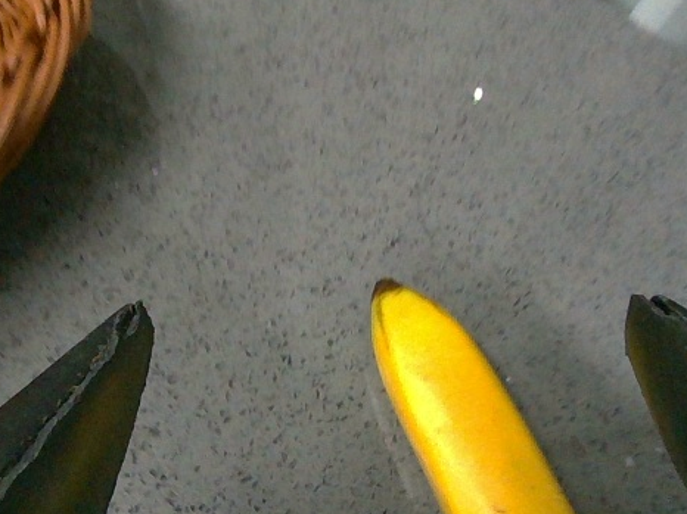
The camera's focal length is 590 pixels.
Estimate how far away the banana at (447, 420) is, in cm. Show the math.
Actual span ~ 3.2 cm
Endpoints: (409, 441), (504, 390)
Span in pixels = sqrt((504 - 409)**2 + (441 - 390)**2) = 108 px
Depth = focal length * actual span / span in pixels = 590 * 3.2 / 108 = 17.5 cm
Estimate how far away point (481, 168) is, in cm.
25.0
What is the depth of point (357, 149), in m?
0.25
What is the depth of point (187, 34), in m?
0.28
